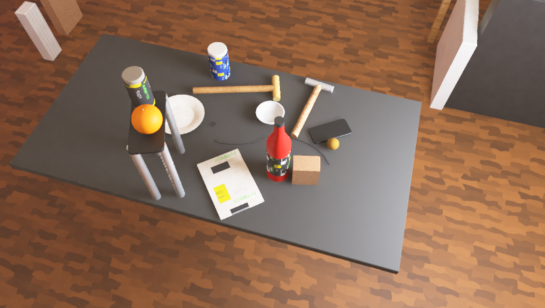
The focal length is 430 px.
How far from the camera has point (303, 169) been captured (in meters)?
1.36

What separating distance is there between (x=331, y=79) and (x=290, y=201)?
166.4 cm

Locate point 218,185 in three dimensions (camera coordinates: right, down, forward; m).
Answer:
(-0.183, 0.105, 1.432)

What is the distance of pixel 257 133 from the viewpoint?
1.56 meters

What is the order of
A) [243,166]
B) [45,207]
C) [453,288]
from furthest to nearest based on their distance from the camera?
[45,207]
[453,288]
[243,166]

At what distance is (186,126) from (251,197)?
385 mm

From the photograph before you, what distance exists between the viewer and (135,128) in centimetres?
114.7

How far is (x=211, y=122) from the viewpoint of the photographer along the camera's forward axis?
5.183 ft

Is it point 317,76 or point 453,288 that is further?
point 317,76

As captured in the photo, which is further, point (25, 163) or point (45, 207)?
point (45, 207)

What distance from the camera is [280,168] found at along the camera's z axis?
137.3cm

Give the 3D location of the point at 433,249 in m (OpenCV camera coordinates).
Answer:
(0.856, 0.507, 2.261)

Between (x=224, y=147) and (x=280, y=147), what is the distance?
311 millimetres

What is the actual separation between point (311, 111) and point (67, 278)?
1.55 metres

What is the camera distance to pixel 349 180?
4.764 ft

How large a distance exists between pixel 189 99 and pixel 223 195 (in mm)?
435

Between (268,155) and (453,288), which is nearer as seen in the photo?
(268,155)

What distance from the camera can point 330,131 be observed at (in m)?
1.55

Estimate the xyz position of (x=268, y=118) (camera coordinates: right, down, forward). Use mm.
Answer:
(-13, -133, 1587)

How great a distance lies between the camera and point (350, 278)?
2.18 m

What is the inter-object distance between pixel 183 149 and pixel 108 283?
108.4 cm

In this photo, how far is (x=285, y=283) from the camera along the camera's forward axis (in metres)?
2.17

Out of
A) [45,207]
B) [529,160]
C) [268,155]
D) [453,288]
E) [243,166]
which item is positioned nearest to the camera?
[268,155]
